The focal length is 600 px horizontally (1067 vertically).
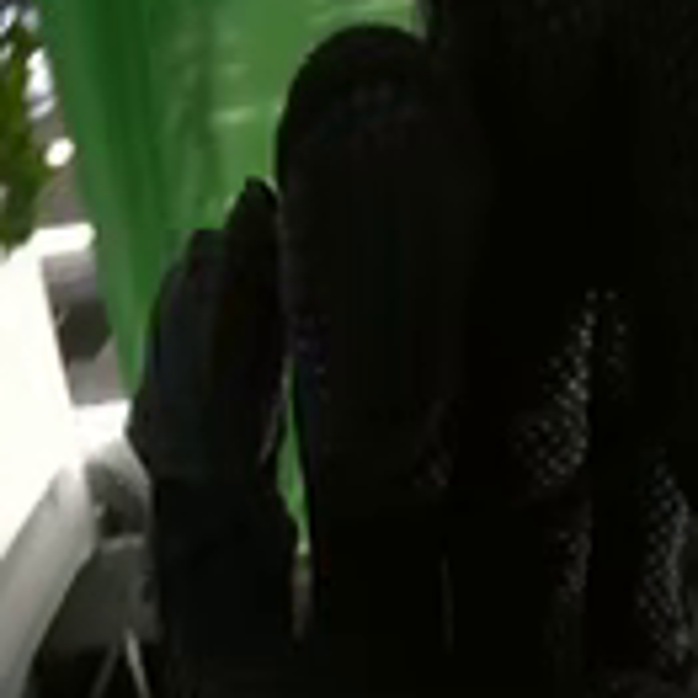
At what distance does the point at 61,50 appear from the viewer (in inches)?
50.09

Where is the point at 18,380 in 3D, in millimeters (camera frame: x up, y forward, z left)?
(-83, 3128, 1588)

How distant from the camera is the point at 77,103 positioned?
4.257 ft

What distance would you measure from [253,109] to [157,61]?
19.6 centimetres

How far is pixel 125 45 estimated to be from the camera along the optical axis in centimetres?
130.0

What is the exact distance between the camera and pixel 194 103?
1279mm

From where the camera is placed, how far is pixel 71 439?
11.423 feet

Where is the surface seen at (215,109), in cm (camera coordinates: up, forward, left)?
(28.2, 128.4, 27.2)

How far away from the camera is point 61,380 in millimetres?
3446

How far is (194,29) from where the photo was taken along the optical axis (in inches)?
49.22

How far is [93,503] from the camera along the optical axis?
11.792 feet

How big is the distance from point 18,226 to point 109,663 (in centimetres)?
115.9

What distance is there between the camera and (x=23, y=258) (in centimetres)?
319.4

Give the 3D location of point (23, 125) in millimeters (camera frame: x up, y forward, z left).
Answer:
(520, 2614, 1320)
